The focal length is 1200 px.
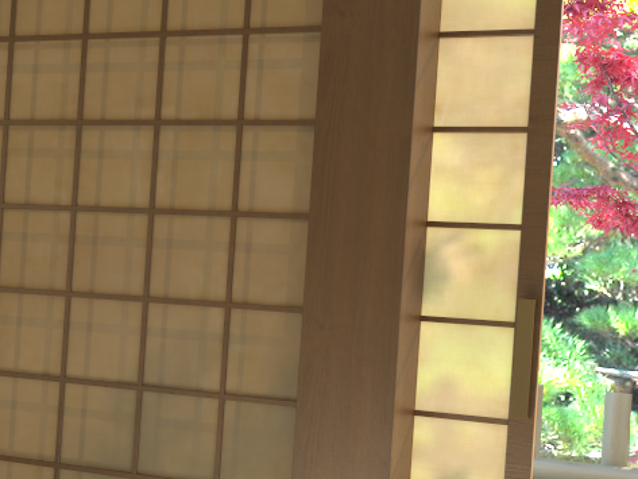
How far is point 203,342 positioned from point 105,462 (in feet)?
1.51

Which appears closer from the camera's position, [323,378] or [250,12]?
[323,378]

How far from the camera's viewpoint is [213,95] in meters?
3.32

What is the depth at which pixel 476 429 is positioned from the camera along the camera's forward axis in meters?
3.12

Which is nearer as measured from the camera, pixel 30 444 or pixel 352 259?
pixel 352 259

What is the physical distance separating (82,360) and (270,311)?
603 mm

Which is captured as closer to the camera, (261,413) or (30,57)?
(261,413)

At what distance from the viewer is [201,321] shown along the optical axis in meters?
3.28

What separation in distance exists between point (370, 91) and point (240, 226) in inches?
20.4

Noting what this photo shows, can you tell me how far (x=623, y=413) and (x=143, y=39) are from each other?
3111 mm

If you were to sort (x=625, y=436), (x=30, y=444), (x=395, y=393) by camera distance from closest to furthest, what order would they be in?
(x=395, y=393) → (x=30, y=444) → (x=625, y=436)

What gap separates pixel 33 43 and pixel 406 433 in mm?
1586

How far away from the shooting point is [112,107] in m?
3.42

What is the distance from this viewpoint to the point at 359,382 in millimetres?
3020

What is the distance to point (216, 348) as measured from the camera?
3.26 m

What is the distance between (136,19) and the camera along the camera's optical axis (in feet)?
11.2

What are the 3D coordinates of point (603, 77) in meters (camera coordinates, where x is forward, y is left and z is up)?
(6.42, -1.48, 0.84)

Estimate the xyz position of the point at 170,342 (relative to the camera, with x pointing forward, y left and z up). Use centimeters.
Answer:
(331, 41, -29)

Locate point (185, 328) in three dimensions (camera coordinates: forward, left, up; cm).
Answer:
(330, 37, -25)

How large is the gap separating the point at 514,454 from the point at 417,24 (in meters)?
1.11

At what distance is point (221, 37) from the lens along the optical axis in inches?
131

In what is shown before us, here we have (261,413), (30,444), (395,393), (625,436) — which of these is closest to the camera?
(395,393)

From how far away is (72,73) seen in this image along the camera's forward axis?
3477 mm
